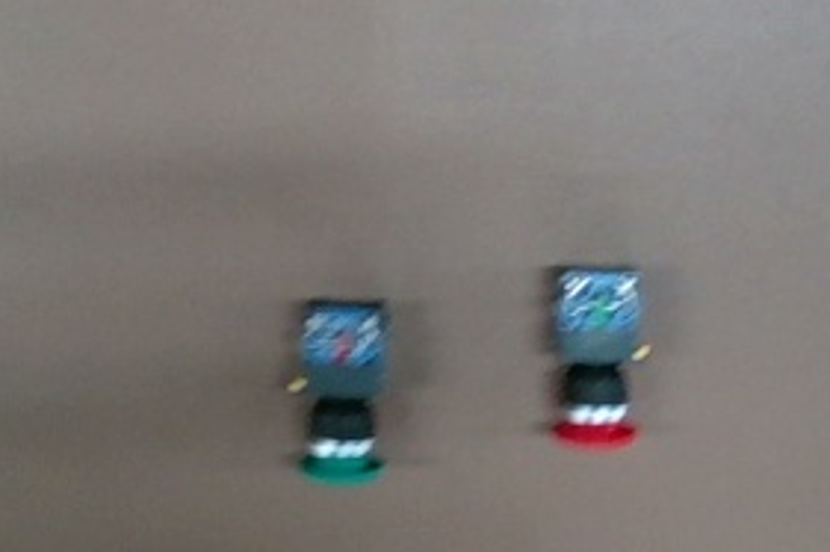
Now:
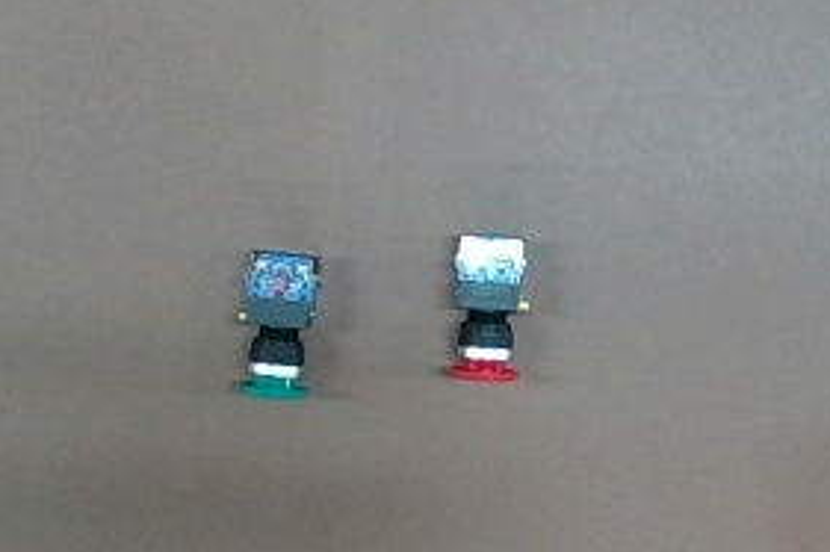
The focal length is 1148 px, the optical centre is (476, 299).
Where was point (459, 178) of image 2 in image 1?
[549, 197]
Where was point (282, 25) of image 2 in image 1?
[317, 20]
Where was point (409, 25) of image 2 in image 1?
[477, 10]
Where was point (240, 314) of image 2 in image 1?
[294, 381]
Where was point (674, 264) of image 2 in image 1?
[816, 285]
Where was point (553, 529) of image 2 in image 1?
out of view
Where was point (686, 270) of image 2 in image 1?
out of view
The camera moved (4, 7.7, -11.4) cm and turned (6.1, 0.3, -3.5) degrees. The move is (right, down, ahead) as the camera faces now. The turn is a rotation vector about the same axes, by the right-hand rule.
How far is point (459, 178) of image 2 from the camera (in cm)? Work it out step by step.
Same point in image 1: (549, 197)
Lens distortion: small
Corrected for the turn = (549, 197) rotated by (-6.1, -0.3, 3.5) degrees = (545, 324)
Parallax in y = 324 − 178 = 146 px
Pixels from centre = 324 − 299 = 25 px
Depth = (focal length × move down − pixels from centre × move ahead) ÷ parallax = (1148 × 7.7 − 25 × (-11.4)) ÷ 146 = (8839.6 − (-285)) ÷ 146 = 9124.6 ÷ 146 = 62.5 cm
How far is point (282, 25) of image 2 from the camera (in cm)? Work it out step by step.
Same point in image 1: (317, 20)
Lens distortion: small
Corrected for the turn = (317, 20) rotated by (-6.1, -0.3, 3.5) degrees = (327, 137)
Parallax in y = 137 − 25 = 112 px
Pixels from centre = 137 − 299 = -162 px
Depth = (focal length × move down − pixels from centre × move ahead) ÷ parallax = (1148 × 7.7 − (-162) × (-11.4)) ÷ 112 = (8839.6 − 1846.8) ÷ 112 = 6992.8 ÷ 112 = 62.4 cm
